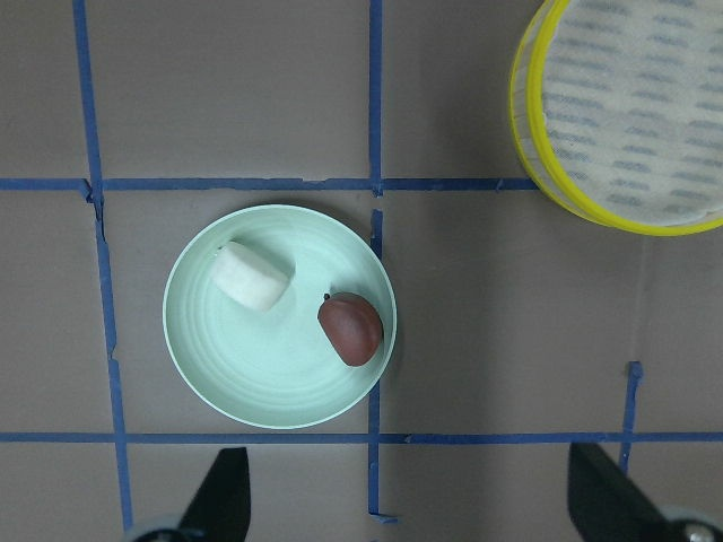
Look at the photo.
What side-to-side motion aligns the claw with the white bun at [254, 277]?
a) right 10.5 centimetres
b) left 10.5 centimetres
b

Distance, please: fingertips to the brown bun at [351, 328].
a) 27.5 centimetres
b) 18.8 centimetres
a

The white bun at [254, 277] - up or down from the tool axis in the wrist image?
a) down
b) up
b

